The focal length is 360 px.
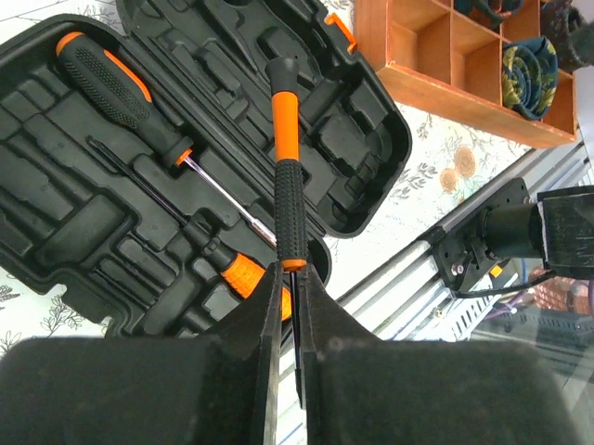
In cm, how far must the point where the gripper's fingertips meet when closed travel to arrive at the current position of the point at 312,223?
14.3

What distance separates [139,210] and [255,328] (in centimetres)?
18.0

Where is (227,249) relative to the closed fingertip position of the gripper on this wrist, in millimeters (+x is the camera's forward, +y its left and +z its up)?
(112, 48, 2)

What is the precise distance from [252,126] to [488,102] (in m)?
0.266

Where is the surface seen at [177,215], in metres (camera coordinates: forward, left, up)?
(0.245, 0.083, 0.008)

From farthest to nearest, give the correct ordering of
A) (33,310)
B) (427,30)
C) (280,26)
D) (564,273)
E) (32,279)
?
1. (427,30)
2. (564,273)
3. (280,26)
4. (33,310)
5. (32,279)

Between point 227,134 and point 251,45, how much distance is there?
0.090m

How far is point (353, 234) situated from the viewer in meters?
0.307

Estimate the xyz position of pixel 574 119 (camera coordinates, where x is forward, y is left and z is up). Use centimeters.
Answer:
(48.1, -37.1, 14.6)

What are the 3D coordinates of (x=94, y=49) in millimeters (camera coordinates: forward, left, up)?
(216, 124, 108)

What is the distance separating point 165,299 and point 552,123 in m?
0.541

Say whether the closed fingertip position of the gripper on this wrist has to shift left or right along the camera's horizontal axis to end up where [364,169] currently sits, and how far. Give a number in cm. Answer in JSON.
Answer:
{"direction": "right", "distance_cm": 6.7}

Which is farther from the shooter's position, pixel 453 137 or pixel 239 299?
pixel 453 137

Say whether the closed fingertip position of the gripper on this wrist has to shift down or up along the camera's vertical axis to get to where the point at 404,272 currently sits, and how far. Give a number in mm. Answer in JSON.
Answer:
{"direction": "down", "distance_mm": 29}

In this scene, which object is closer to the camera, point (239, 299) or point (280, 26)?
point (239, 299)

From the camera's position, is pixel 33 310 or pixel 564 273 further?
pixel 564 273

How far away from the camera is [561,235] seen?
1.106 ft

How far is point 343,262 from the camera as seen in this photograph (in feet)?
1.115

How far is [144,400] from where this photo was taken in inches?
1.20

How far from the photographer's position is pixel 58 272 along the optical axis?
206 mm

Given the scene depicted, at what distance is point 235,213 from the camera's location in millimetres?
266

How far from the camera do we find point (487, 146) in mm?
463

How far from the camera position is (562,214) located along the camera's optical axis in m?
0.336

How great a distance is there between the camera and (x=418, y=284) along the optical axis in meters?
0.386

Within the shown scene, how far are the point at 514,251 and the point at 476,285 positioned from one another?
0.061 meters

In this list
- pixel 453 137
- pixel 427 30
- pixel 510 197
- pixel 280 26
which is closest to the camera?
pixel 280 26

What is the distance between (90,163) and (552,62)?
0.497m
